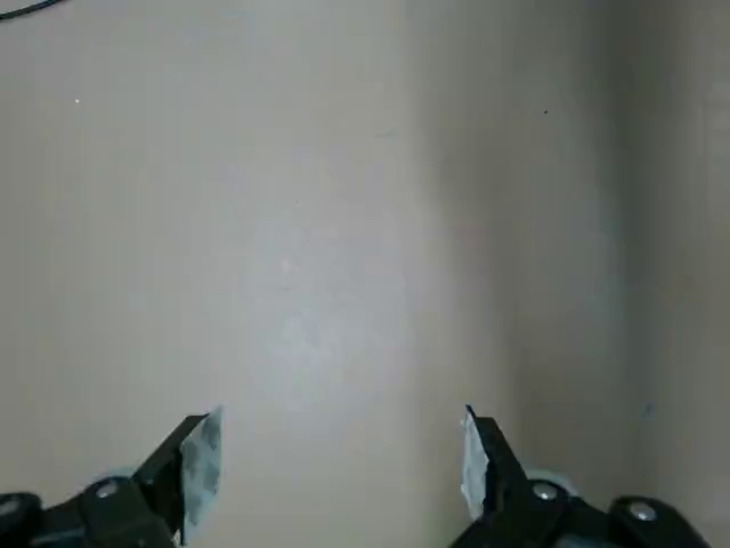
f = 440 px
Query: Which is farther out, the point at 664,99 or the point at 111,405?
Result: point at 111,405
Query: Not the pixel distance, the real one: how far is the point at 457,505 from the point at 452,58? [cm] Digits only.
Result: 57.1
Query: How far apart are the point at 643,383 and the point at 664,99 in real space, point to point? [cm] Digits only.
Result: 33.9
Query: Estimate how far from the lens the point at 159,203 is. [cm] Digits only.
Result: 54.2
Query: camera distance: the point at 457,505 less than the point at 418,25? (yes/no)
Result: No
